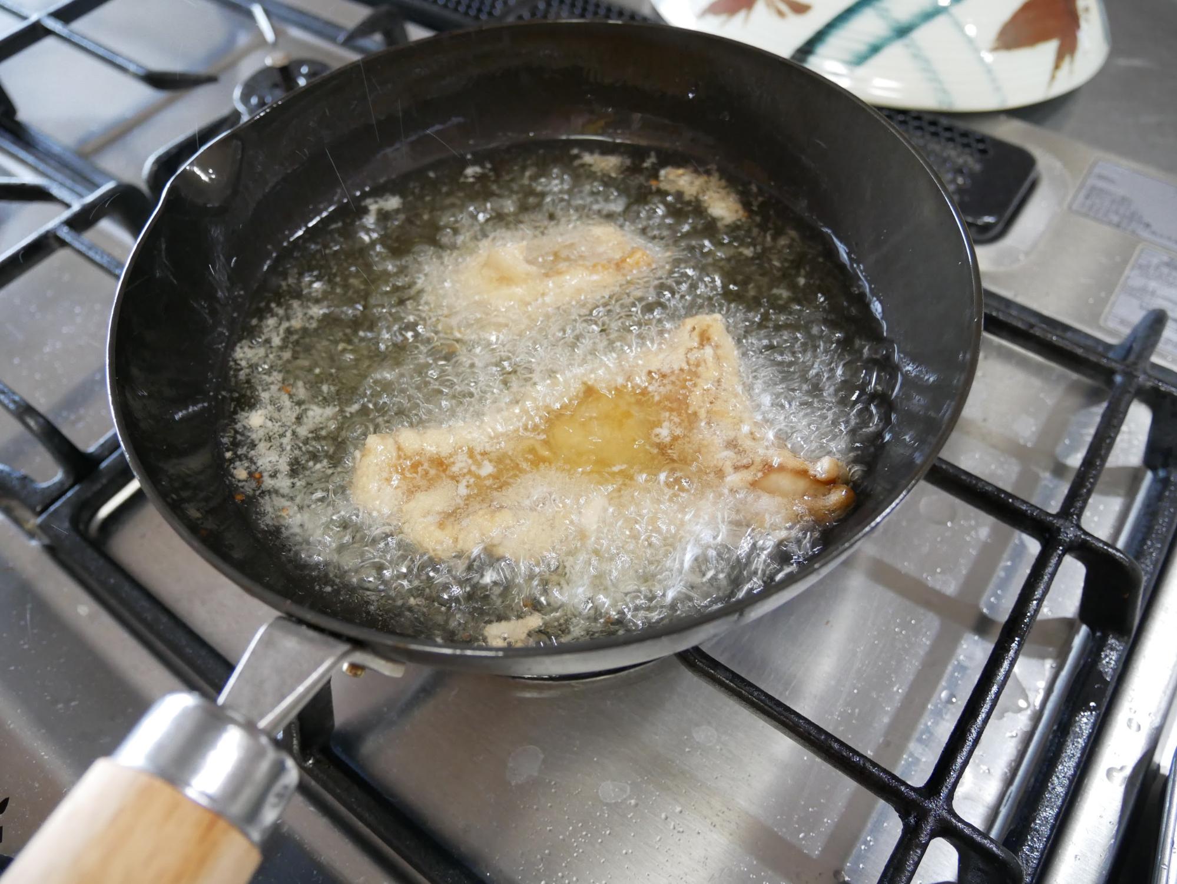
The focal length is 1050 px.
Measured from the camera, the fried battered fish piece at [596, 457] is 32.3 cm away.
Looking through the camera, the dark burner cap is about 42.6 cm away.
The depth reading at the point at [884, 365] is 34.4 cm.
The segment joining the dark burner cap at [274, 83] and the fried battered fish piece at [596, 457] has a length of 22.4 cm.
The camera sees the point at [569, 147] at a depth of 41.9 cm.
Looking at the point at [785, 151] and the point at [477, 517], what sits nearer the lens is the point at [477, 517].
